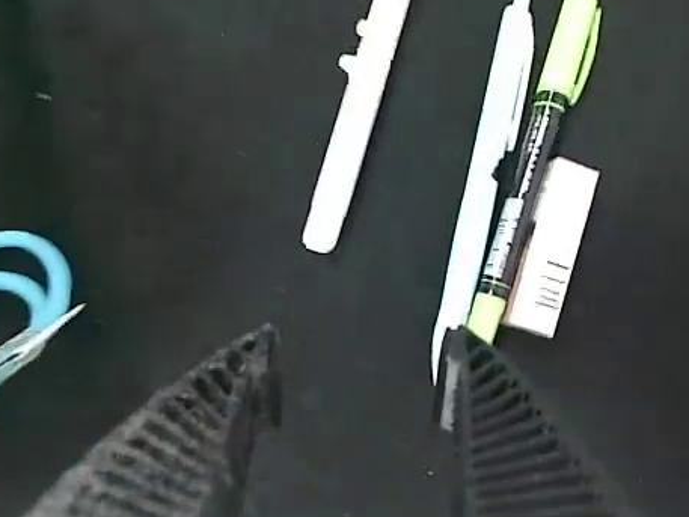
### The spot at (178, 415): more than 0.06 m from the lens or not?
yep

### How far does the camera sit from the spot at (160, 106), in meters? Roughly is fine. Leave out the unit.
0.25

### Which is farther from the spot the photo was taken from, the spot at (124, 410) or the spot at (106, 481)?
spot at (124, 410)

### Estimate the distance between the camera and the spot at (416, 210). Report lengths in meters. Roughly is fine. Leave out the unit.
0.25

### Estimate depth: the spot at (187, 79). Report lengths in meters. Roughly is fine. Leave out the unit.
0.25

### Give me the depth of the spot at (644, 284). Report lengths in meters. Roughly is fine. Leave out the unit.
0.25

